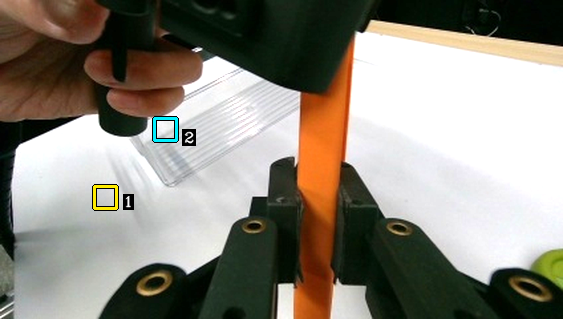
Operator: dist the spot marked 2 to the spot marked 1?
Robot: About 101 mm
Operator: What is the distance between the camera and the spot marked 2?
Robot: About 340 mm
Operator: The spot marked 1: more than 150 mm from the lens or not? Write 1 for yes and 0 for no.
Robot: 1
